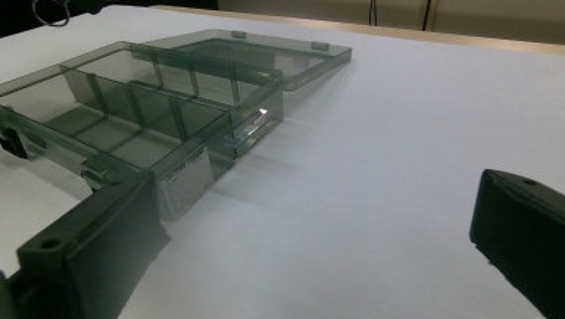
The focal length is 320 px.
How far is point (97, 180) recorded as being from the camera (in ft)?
0.567

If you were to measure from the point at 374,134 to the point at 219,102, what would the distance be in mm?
140

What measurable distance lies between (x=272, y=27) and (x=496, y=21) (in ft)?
4.084

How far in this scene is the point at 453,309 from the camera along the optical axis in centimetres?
13.3

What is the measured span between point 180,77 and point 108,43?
23.0 centimetres

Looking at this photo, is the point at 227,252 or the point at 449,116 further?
the point at 449,116

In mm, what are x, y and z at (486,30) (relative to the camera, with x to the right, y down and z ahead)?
(837, -532, 1297)

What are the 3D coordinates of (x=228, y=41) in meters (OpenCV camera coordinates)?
(-0.070, -0.153, 0.416)

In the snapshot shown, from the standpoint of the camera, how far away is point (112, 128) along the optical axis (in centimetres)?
26.4

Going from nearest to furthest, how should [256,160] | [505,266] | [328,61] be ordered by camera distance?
1. [505,266]
2. [256,160]
3. [328,61]

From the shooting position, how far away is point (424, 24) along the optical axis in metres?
1.376

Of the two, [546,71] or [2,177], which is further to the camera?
[546,71]

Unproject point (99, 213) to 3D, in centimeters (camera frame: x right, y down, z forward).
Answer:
(-3.7, 1.1, 6.5)

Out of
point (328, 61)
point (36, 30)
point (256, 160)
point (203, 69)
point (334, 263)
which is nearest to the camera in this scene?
point (334, 263)

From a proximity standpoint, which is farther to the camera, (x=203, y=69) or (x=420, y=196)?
(x=203, y=69)

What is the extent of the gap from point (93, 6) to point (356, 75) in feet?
0.746

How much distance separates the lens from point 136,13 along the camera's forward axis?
1.882 ft

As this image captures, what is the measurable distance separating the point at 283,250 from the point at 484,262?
96 millimetres

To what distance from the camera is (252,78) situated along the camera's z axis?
0.834ft

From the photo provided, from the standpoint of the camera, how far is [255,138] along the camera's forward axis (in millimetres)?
231

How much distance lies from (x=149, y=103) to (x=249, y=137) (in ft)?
0.267

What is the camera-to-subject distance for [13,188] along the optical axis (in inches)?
8.51

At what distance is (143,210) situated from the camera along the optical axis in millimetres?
77
